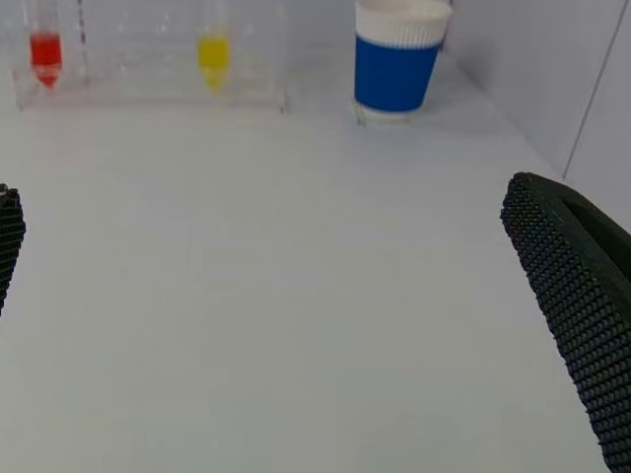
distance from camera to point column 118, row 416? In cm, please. 27.5 centimeters
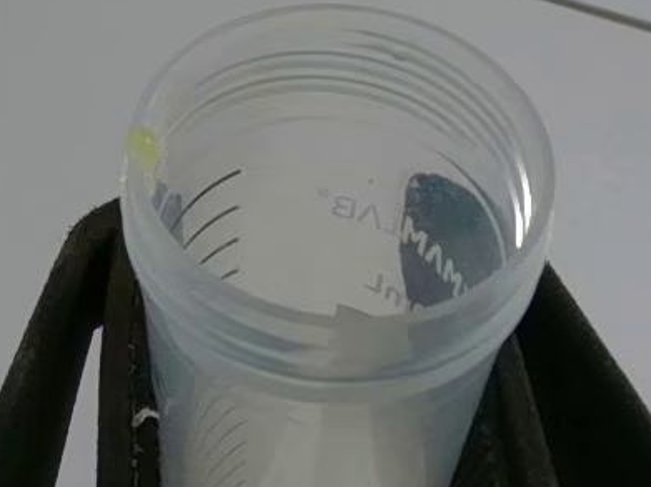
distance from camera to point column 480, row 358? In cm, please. 11.8 centimeters
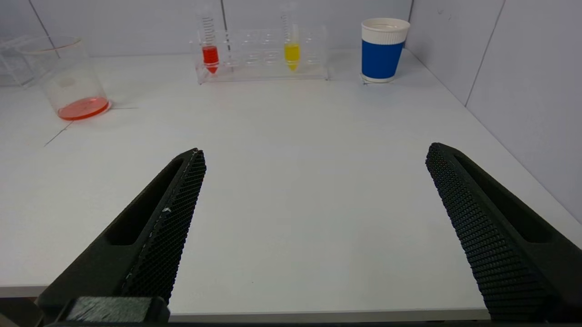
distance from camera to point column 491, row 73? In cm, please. 38.0 centimeters
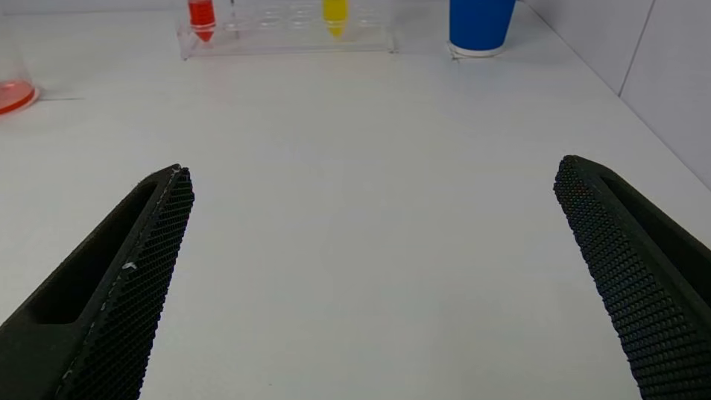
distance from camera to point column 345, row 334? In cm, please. 25.2 centimeters
